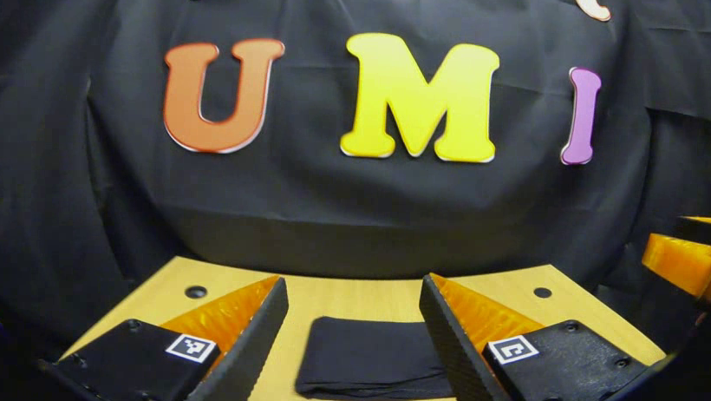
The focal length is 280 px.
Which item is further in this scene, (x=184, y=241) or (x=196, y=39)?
(x=184, y=241)

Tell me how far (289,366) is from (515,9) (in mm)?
1023

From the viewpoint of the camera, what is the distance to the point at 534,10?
467mm

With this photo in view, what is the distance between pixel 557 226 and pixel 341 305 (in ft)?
2.12

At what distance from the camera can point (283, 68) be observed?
0.52m

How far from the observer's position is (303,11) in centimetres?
48.4

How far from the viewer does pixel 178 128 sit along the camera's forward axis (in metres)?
0.54

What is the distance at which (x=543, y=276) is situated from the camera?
0.66 metres

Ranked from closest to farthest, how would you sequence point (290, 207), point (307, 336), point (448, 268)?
point (307, 336) → point (290, 207) → point (448, 268)

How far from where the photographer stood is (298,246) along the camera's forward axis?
62.7cm

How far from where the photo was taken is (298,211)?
59.4 centimetres

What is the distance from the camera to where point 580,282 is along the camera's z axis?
2.502ft

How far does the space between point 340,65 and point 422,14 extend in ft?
0.81

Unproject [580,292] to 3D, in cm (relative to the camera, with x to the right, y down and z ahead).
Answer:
(61.8, 32.0, 54.8)

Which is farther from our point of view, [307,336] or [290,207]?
[290,207]

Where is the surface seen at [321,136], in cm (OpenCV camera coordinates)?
(-7.2, -15.0, 56.2)

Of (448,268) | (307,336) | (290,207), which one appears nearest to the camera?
(307,336)

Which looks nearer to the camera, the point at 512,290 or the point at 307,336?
the point at 307,336

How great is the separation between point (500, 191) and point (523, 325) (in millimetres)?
592

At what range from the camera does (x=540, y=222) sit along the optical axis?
0.65 meters

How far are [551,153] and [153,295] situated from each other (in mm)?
1023

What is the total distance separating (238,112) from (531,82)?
2.325ft

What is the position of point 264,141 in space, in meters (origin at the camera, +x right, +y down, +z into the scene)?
(-0.197, -0.138, 0.560)
